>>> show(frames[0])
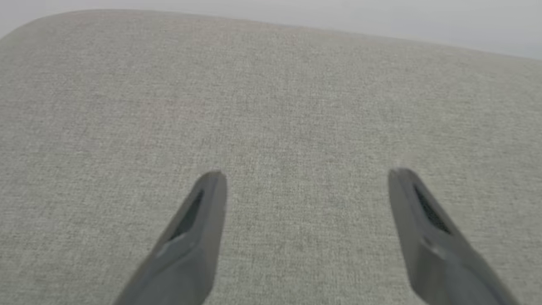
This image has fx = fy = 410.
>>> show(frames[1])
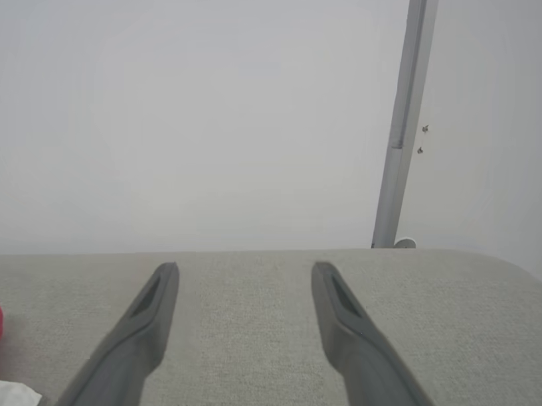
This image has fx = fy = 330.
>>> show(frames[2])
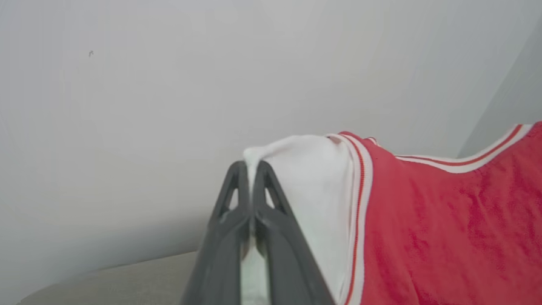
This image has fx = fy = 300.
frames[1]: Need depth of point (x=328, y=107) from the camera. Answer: Somewhere near 51.7 centimeters.
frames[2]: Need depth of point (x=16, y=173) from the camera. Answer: Approximately 42.3 centimeters.
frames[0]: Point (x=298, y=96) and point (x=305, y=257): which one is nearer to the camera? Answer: The nearer one is point (x=305, y=257).
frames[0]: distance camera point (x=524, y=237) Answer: Estimated at 19.5 centimeters.
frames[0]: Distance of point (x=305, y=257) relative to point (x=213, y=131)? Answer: 10.0 centimeters
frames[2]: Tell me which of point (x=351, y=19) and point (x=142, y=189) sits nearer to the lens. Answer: point (x=351, y=19)
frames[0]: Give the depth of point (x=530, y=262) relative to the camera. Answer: That's 18.8 centimeters.
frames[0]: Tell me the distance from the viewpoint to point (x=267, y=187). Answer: It's about 22.2 centimeters away.
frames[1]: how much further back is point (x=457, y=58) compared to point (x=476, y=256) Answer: I'd say 8.8 centimeters.
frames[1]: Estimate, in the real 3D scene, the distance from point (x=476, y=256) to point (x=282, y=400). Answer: Around 34.5 centimeters.
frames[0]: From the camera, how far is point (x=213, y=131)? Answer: About 25.4 centimeters from the camera.
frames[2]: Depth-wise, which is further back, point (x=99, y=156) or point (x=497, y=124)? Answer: Point (x=497, y=124) is further.
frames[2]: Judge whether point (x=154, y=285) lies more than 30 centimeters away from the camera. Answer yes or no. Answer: yes
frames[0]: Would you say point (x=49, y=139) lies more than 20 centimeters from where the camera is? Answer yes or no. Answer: yes
